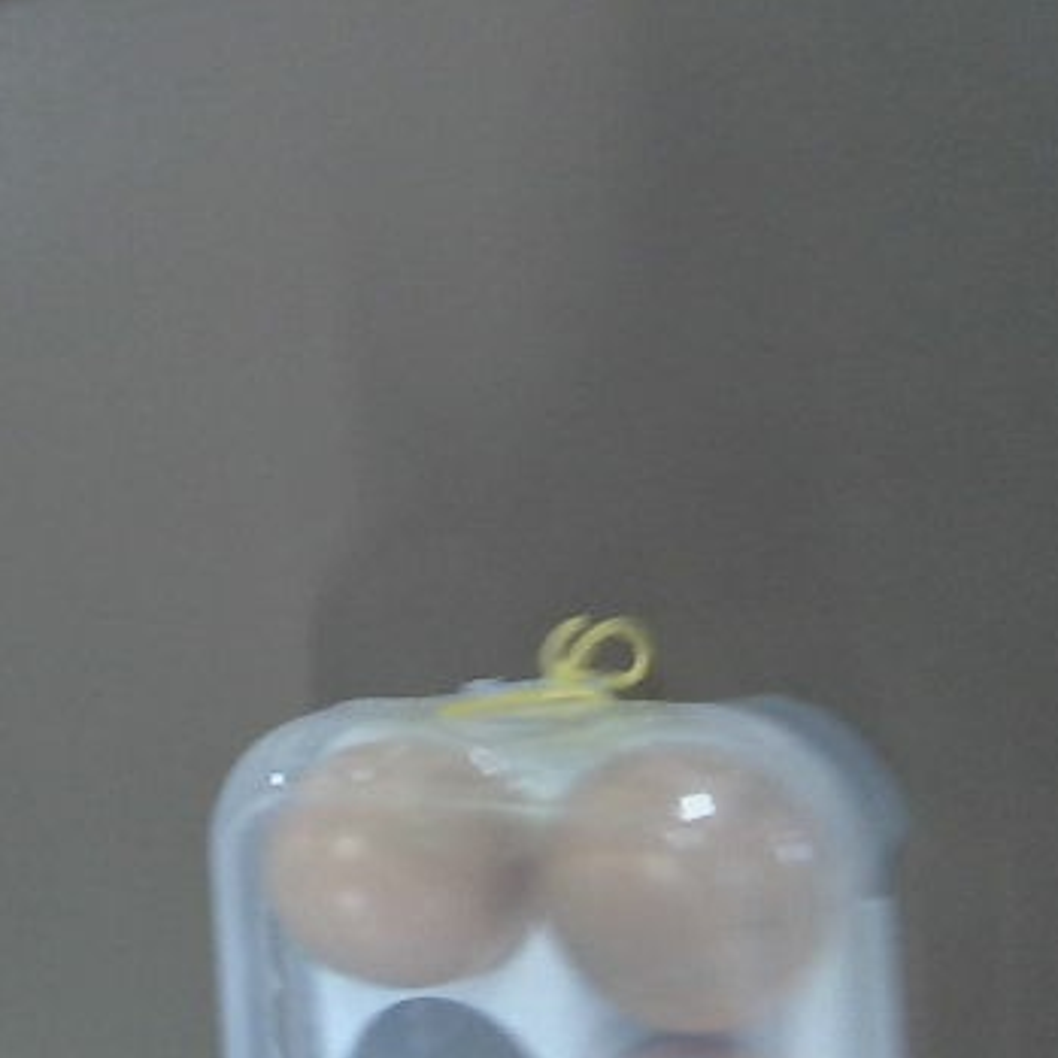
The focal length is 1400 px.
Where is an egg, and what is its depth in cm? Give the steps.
Pixel: (398, 847)
Endpoints: (387, 983), (411, 741)
Apparent size = sqrt((411 - 387)^2 + (983 - 741)^2) = 243 px
Actual size ≈ 4.0 cm
Depth = focal length * actual size / apparent size = 1400 * 4.0 / 243 = 23.0 cm
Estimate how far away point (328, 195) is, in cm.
28.5
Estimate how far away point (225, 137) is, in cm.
29.9
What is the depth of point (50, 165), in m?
0.33
